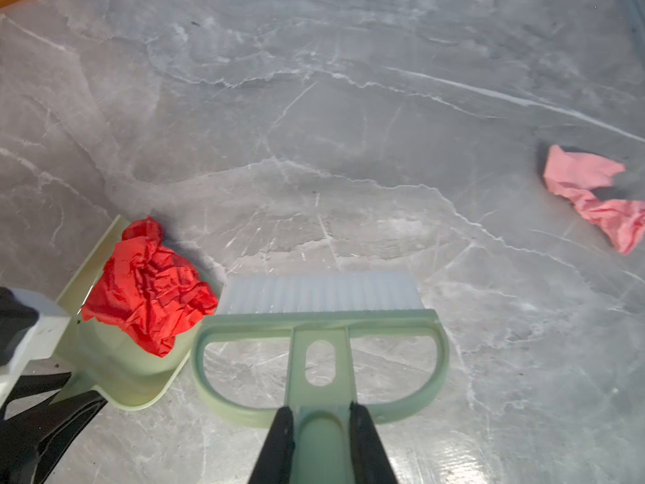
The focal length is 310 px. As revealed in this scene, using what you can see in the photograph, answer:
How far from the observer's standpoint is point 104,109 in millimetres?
317

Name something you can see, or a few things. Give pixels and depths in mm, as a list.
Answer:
- pink paper scrap (619, 220): 216 mm
- dustpan (129, 375): 265 mm
- green brush (321, 323): 113 mm

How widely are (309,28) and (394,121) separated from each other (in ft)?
0.40

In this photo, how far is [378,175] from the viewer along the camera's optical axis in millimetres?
267

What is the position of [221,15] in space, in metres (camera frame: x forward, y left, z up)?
(0.313, 0.101, 0.212)

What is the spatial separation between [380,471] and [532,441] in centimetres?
23.3

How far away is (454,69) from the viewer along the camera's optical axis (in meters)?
0.27

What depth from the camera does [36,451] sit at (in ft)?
0.59

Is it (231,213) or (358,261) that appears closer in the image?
(358,261)

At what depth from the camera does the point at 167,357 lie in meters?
0.27

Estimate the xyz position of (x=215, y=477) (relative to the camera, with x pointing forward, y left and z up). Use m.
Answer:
(0.250, 0.088, -0.179)

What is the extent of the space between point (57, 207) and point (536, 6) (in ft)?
1.56

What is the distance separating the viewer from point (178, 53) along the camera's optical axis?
12.35 inches

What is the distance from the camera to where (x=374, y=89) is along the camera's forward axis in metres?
0.28

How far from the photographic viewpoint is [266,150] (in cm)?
28.5

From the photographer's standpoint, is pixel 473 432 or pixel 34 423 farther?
pixel 473 432

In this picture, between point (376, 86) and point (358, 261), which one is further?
point (376, 86)

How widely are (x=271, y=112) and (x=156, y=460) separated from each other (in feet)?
0.99
